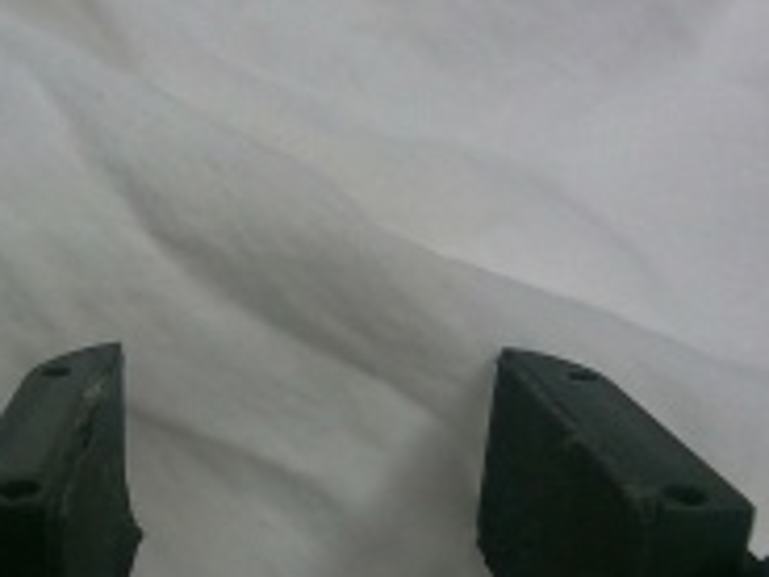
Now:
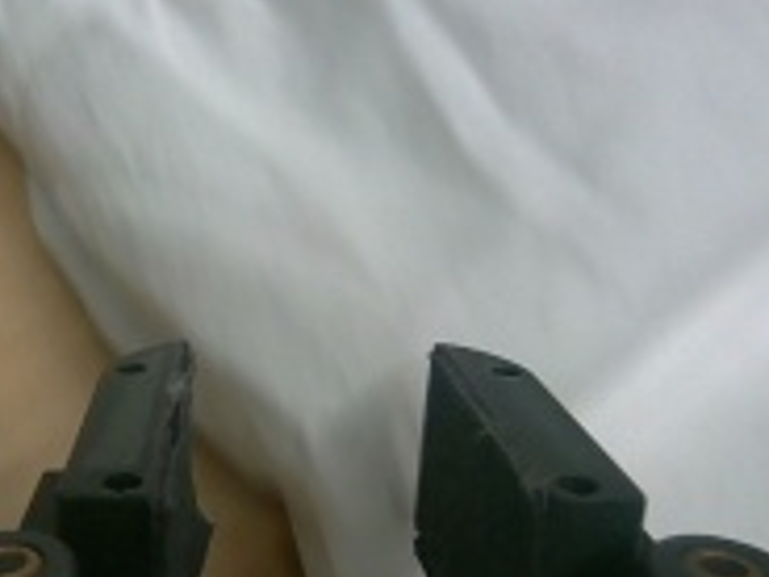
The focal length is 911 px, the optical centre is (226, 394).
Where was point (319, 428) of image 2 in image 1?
out of view
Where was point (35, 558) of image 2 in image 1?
on the gripper
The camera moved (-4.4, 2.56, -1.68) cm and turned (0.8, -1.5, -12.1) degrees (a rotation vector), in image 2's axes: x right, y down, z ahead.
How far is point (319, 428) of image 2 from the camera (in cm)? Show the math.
In image 1: out of view, so can't triangulate
Depth by eye ≈ 12.8 cm
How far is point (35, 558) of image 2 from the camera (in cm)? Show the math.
In image 1: it moves with the camera, so can't triangulate
Depth by eye ≈ 7.3 cm
